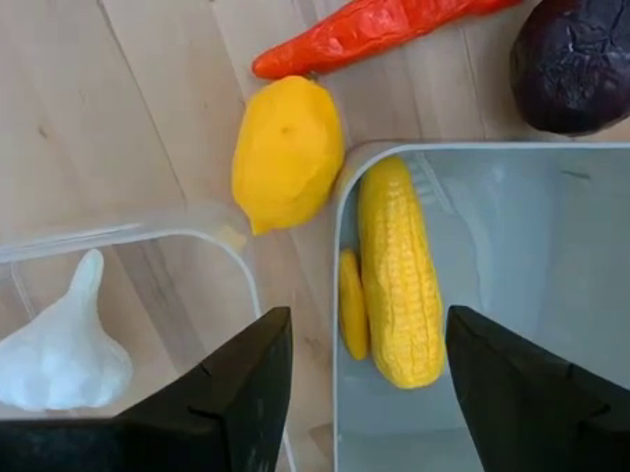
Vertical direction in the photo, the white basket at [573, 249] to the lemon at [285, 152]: up.
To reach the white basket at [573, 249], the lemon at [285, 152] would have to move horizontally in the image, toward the right.
